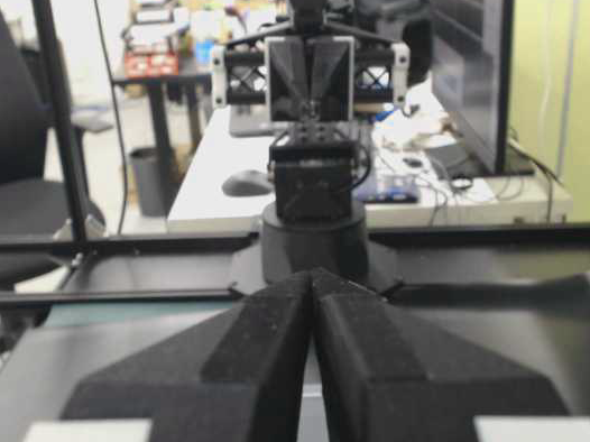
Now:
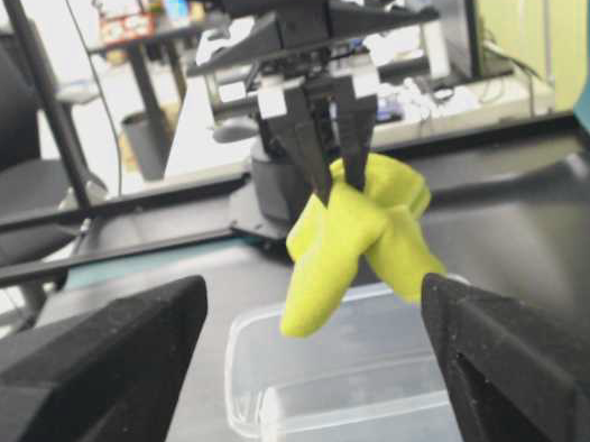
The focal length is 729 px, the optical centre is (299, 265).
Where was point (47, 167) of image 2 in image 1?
[48, 190]
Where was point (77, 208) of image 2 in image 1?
[73, 240]
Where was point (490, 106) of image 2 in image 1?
[507, 203]
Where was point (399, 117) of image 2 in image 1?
[415, 199]
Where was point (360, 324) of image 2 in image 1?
hidden
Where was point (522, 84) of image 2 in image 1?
[541, 187]
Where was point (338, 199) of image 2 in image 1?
moved
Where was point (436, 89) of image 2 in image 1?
[455, 177]
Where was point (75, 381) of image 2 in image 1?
on the gripper
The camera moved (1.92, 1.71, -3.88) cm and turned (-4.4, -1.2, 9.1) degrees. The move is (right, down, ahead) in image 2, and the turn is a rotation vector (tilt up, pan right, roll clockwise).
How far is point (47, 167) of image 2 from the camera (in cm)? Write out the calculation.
In image 1: (48, 190)
Lens distortion: small
Without the rotation = (48, 190) rotated by (4.4, 1.2, -9.1) degrees = (50, 174)
Shift in y = 174 − 167 = 7 px, too small to triangulate
Depth ≈ 168.5 cm
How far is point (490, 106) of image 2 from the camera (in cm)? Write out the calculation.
In image 1: (507, 203)
Lens distortion: small
Without the rotation = (507, 203) rotated by (4.4, 1.2, -9.1) degrees = (509, 112)
Shift in x = 509 − 490 = 19 px
Pixels from centre = 509 − 299 = 210 px
Depth = (focal length × move right − pixels from centre × move ahead) / shift = (729 × 1.92 − 210 × (-3.88)) / 19 = (1399.68 − (-814.8)) / 19 = 2214.48 / 19 = 116.6 cm
